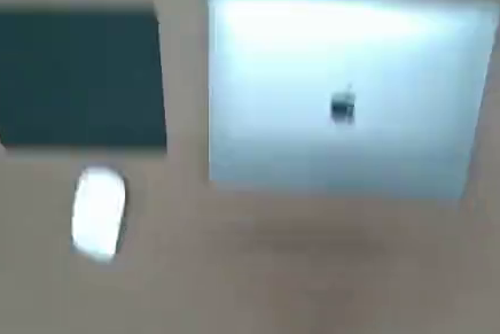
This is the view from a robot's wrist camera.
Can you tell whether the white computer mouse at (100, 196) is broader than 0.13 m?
nope
